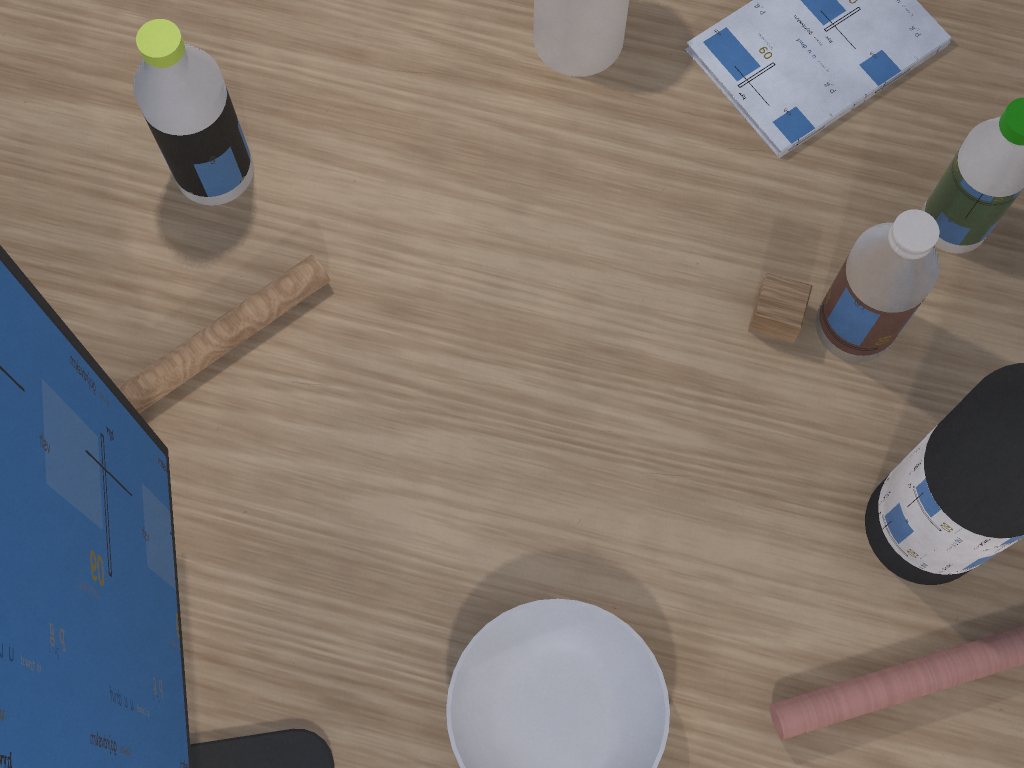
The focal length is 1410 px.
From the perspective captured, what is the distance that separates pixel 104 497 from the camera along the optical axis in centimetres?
76.8

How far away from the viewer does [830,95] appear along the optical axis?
3.720 feet

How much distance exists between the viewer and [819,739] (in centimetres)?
98.2

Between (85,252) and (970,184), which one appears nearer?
(970,184)

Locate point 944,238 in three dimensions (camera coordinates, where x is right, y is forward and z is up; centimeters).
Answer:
(33.4, 108.6, 11.2)

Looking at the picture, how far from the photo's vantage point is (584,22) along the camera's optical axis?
1.077 meters

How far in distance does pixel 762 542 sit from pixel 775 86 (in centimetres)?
37.4

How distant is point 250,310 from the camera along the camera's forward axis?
3.468 ft

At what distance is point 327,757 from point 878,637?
398 mm

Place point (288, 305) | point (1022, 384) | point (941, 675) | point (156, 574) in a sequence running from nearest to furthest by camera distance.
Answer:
point (1022, 384) < point (156, 574) < point (941, 675) < point (288, 305)

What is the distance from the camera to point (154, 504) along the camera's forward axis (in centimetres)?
89.2

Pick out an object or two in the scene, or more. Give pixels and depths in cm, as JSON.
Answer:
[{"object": "bottle", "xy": [879, 287], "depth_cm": 95.4}, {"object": "bowl", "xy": [557, 692], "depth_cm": 98.8}]

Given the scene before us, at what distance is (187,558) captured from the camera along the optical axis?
3.353ft

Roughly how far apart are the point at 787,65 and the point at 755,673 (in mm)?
489

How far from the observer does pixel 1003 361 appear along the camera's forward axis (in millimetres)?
1072

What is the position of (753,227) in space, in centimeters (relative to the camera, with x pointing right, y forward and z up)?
(19.0, 110.8, 12.3)

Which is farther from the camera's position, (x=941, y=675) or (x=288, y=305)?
(x=288, y=305)

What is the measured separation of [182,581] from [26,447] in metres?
0.394
